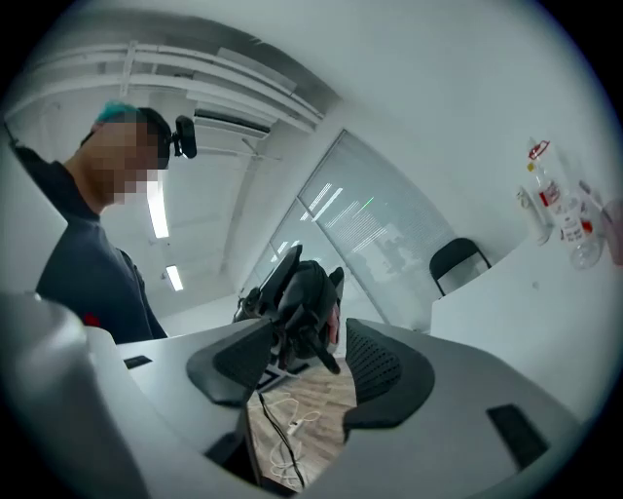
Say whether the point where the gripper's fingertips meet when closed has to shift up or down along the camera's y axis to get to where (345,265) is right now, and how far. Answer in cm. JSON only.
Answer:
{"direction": "down", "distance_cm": 17.9}

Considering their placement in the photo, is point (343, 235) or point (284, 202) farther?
point (284, 202)

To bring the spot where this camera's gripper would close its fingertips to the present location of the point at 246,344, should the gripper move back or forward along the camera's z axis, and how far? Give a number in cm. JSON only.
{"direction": "back", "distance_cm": 3.9}

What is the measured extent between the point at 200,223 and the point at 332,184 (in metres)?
2.720

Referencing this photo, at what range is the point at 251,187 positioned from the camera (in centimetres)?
277.2

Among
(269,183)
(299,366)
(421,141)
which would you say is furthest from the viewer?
(269,183)

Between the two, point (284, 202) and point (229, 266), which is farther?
point (229, 266)

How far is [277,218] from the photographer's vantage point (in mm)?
2458

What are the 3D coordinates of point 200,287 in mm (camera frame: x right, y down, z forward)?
(-3314, 1245, 3798)

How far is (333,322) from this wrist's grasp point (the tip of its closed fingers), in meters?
0.071

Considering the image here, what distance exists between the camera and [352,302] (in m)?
1.824

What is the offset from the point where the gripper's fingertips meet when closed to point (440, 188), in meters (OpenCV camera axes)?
(1.136, -0.556, 0.858)

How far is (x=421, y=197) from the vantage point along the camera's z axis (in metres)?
1.107

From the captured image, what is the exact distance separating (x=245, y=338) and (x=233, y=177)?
9.507 feet

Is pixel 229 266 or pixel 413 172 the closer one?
pixel 413 172

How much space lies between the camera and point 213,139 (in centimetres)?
158.5

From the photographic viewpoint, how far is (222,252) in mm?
3831

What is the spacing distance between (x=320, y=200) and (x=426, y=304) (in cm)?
172.6

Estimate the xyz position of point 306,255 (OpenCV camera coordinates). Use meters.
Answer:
(-0.044, 0.133, 2.221)

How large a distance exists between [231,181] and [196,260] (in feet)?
7.925

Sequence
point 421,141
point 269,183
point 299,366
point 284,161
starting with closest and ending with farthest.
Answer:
point 299,366, point 421,141, point 284,161, point 269,183

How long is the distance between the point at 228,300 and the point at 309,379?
3488 millimetres

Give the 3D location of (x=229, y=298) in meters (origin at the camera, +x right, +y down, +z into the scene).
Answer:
(-2.523, 1.634, 4.188)

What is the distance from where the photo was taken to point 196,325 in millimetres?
3182

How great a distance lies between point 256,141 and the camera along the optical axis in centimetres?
196.9

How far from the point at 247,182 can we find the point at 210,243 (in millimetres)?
1778

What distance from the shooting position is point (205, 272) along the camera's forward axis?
396.2 centimetres
